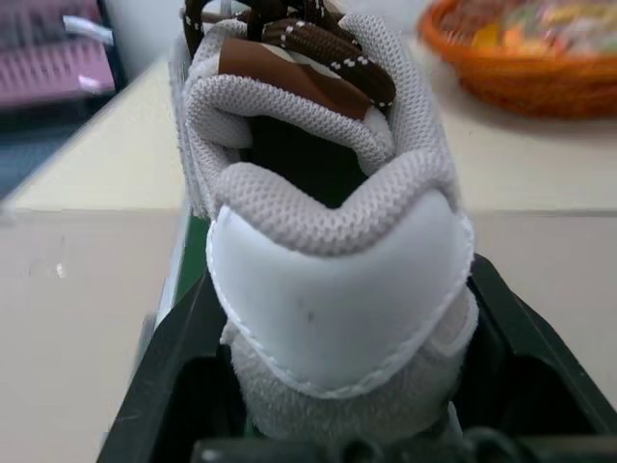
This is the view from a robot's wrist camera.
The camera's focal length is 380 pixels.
(1) Which lies at the greater depth: the point at (580, 30) or the point at (240, 125)?
Solution: point at (580, 30)
(2) What is the Euclidean distance between the point at (580, 30) and the point at (345, 132) (millimetres)? Digits only.
Solution: 402
(3) Please report the distance between the lens and the point at (345, 132). Answer in millimetres. Digits only.
Solution: 63
